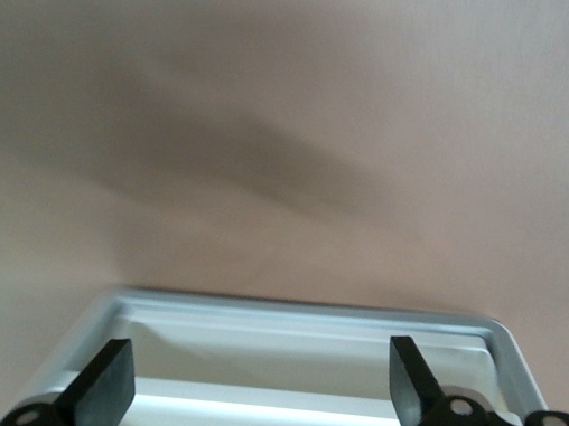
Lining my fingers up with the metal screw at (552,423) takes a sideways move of 68 mm right.
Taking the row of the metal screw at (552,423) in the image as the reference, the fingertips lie above it.
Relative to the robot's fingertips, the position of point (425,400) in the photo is lower.
